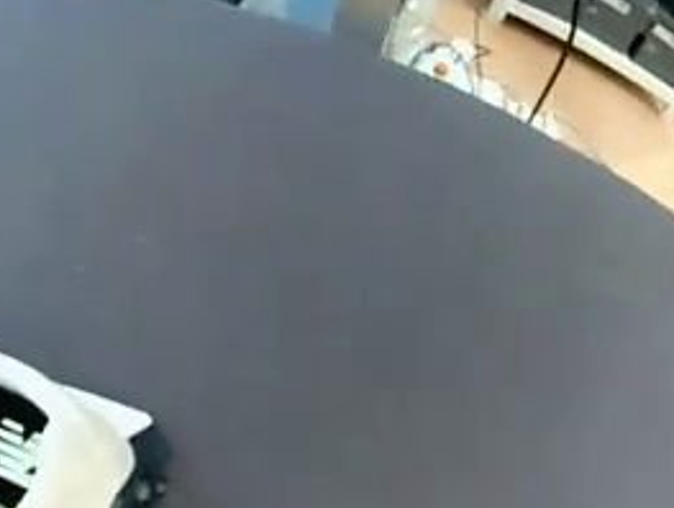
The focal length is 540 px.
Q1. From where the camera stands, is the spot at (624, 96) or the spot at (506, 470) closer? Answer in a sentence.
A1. Of the spot at (624, 96) and the spot at (506, 470), nearest the camera position is the spot at (506, 470).

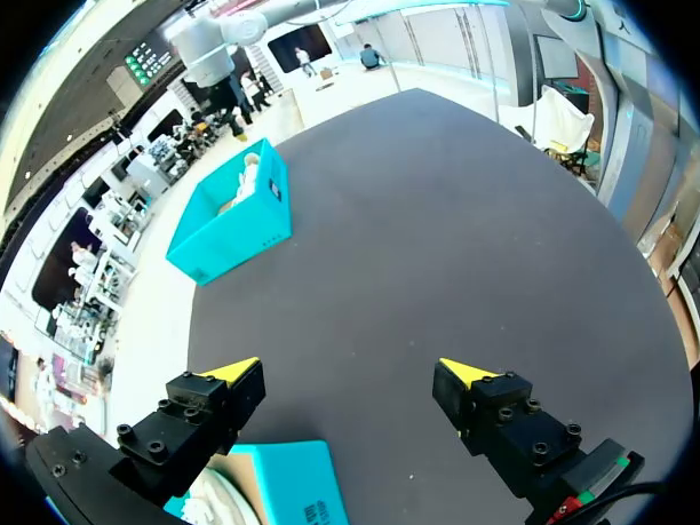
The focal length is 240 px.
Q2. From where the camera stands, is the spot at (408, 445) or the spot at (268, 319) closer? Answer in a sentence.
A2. Of the spot at (408, 445) and the spot at (268, 319), nearest the camera position is the spot at (408, 445).

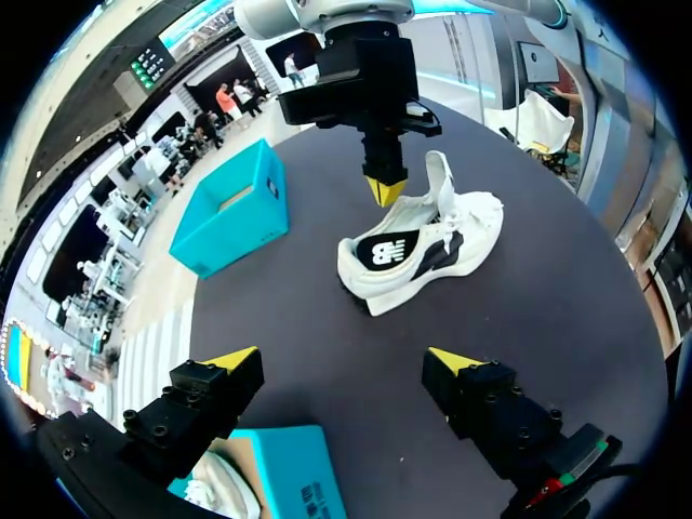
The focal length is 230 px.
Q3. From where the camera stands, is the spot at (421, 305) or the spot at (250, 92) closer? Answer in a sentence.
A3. Of the spot at (421, 305) and the spot at (250, 92), nearest the camera position is the spot at (421, 305).

